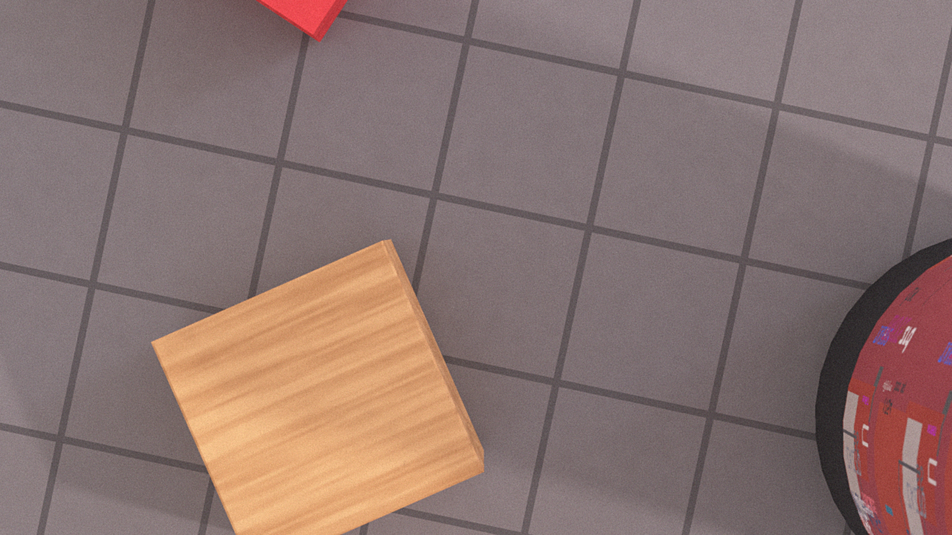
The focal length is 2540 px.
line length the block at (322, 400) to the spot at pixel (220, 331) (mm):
23
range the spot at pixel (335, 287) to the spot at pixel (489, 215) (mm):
56
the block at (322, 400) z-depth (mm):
467
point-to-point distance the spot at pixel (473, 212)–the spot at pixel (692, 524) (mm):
77
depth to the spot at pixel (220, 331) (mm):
467
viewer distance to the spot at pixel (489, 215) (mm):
513
